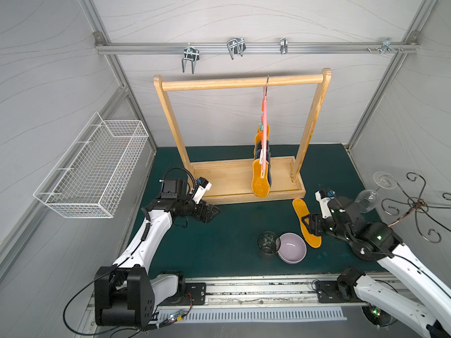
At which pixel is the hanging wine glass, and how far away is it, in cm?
(384, 180), 68.0 cm
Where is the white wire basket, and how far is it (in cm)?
(110, 151), 77.6 cm
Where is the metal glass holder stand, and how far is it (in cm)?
(419, 205), 63.0 cm
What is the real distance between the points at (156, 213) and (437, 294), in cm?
66.3
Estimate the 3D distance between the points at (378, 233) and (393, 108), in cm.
69.4
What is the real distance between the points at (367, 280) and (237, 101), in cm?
90.7
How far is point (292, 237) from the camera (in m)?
0.841
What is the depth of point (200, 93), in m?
1.003
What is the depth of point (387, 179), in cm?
68.1
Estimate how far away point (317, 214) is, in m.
0.665
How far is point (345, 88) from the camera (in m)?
0.988
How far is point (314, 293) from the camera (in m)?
0.765
